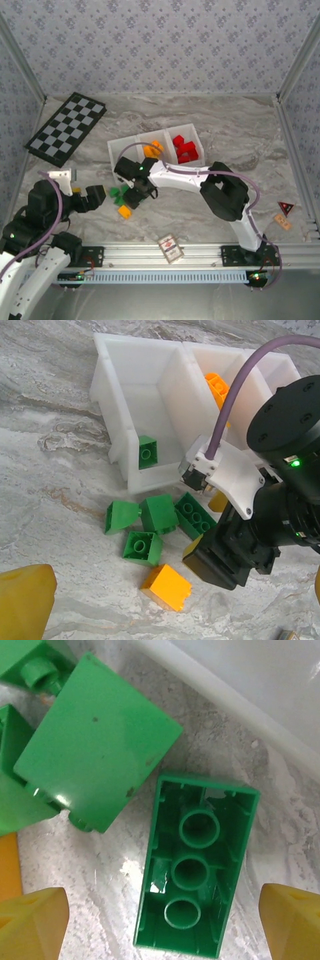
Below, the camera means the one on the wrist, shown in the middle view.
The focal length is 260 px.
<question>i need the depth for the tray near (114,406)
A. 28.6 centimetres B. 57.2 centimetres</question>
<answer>A</answer>
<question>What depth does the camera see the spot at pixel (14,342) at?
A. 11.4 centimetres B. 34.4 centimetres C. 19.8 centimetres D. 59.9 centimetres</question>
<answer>B</answer>
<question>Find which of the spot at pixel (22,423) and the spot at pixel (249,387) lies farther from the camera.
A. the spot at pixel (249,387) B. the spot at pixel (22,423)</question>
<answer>A</answer>
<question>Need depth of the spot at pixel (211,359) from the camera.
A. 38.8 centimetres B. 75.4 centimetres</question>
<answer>A</answer>
